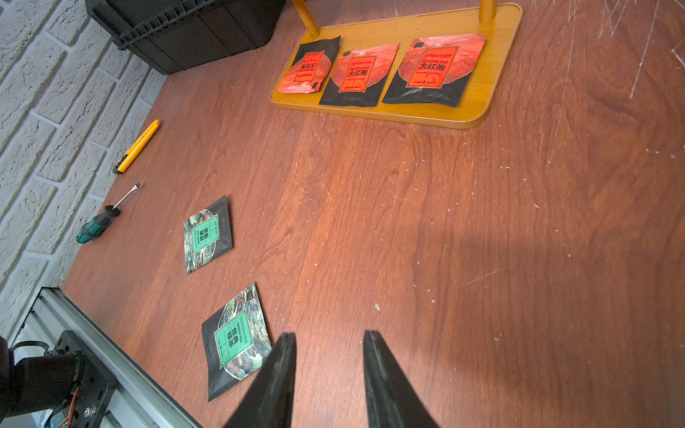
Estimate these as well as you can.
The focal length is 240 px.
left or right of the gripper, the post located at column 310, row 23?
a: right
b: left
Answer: b
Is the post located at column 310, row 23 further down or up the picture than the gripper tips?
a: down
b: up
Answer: b
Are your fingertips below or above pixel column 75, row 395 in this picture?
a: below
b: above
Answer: b
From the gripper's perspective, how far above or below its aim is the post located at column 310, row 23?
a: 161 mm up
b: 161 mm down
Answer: a
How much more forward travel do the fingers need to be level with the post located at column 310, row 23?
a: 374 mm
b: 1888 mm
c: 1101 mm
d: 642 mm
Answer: a
